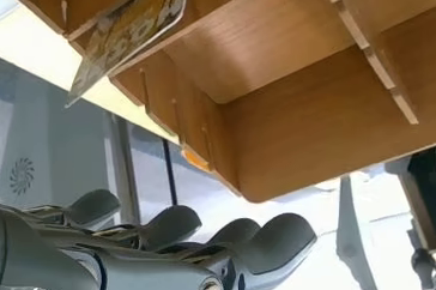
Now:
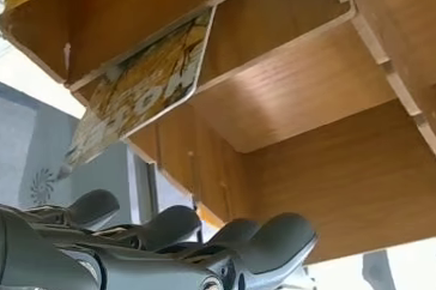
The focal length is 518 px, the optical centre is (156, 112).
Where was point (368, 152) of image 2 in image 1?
[329, 94]
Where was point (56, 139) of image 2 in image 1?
[34, 128]
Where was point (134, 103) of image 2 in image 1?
[131, 35]
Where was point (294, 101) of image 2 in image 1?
[263, 52]
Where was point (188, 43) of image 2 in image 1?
out of view
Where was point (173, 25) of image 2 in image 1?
out of view
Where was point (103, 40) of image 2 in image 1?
out of view
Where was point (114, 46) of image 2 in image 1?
out of view
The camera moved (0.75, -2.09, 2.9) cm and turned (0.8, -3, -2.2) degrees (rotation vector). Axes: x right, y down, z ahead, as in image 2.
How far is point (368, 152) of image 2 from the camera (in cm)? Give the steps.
Match in image 1: (329, 94)
Lens distortion: small
Corrected for the turn = (329, 94) rotated by (-0.8, 3, 2.2) degrees = (360, 108)
Shift in y = 108 - 152 = -44 px
Pixels from centre = 108 - 112 = -4 px
Depth = (focal length * move down - pixels from centre * move ahead) / shift = (518 * (-2.09) - (-4) * 2.9) / (-44) = (-1082.62 - (-11.6)) / (-44) = -1071.02 / (-44) = 24.3 cm
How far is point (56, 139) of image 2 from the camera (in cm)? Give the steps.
Match in image 1: (34, 128)
Lens distortion: small
Corrected for the turn = (34, 128) rotated by (-0.8, 3, 2.2) degrees = (62, 131)
Shift in y = 131 - 139 = -8 px, too small to triangulate
Depth ≈ 132.1 cm
